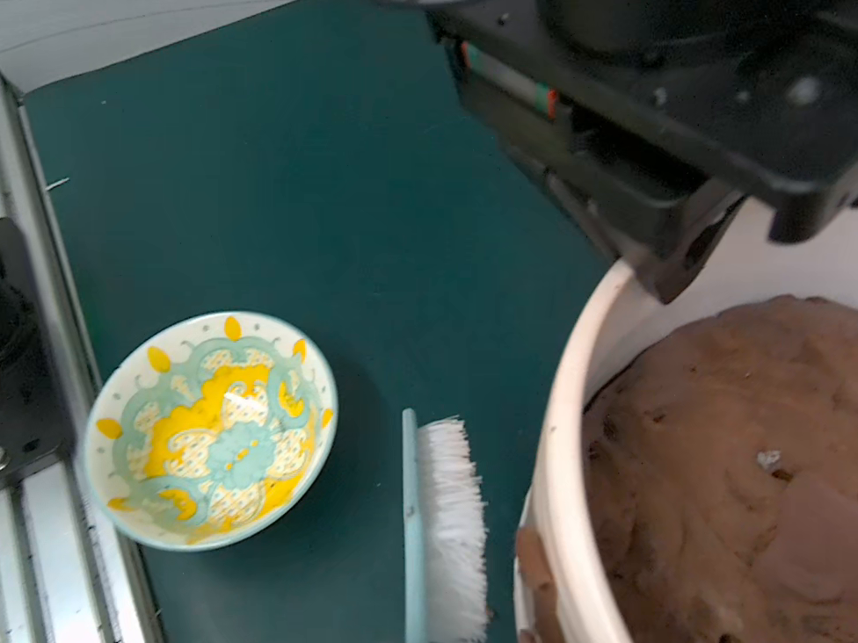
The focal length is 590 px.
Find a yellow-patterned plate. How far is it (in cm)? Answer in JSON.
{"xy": [208, 432], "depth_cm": 35.0}
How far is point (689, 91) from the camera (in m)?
0.114
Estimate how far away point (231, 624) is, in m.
0.302
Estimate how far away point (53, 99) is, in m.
0.543
